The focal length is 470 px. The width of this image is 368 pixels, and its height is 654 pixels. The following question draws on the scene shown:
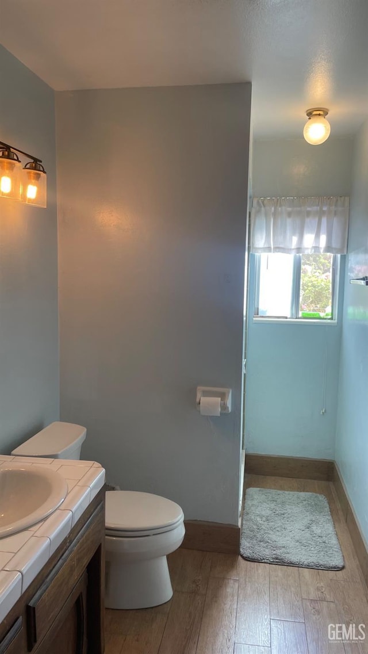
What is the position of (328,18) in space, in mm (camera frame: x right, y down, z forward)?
(513, -1094, 1668)

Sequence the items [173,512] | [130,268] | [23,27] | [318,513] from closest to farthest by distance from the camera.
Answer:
[23,27]
[173,512]
[130,268]
[318,513]

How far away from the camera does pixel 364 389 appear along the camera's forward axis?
2525mm

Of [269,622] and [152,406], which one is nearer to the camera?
[269,622]

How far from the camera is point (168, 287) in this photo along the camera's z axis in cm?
246

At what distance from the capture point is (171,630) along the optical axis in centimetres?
199

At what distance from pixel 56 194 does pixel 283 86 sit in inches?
49.8

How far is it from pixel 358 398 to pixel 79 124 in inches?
83.7

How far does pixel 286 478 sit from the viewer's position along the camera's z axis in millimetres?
3441

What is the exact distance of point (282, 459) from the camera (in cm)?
345

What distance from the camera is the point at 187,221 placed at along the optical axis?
94.5 inches

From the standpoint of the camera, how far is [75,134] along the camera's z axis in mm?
2434

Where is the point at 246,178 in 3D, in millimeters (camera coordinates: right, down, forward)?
(309, -737, 2326)

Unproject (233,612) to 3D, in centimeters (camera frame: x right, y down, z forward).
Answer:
(22, 128, 210)

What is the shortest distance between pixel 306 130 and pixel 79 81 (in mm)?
1233

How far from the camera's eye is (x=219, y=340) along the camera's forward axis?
2.44 m

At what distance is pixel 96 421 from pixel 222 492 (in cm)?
79

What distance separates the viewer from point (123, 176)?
2.42 metres

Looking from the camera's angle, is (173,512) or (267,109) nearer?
(173,512)

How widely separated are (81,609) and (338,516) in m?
1.89

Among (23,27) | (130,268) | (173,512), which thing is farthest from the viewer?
(130,268)

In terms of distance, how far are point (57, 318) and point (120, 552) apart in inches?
48.0
